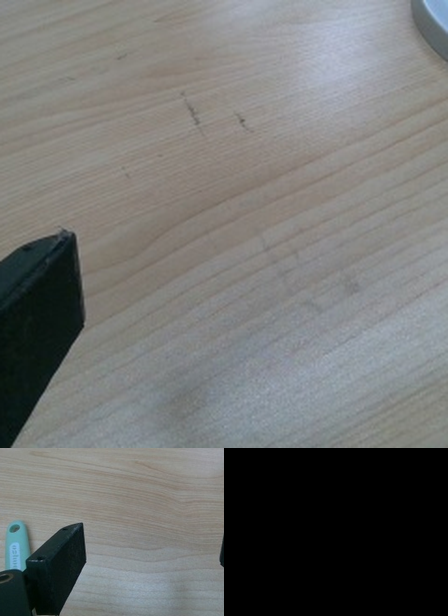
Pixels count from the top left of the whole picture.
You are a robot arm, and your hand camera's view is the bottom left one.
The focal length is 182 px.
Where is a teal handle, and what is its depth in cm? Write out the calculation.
Position in the image: (17, 546)
Edge pixels: (5, 545), (29, 545)
Span in pixels = 29 - 5 = 24 px
Real span ≈ 1.7 cm
Depth = focal length × real span / span in pixels = 182 × 1.7 / 24 = 12.9 cm
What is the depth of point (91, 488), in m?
0.18
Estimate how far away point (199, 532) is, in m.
0.16
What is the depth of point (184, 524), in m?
0.16
